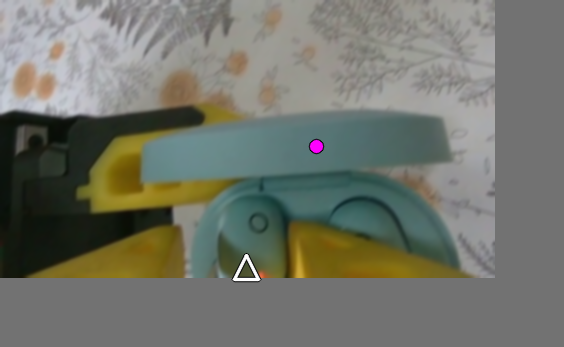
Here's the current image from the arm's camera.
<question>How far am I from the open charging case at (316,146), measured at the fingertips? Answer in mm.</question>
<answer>40</answer>
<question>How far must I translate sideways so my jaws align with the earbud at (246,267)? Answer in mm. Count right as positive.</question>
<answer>2</answer>
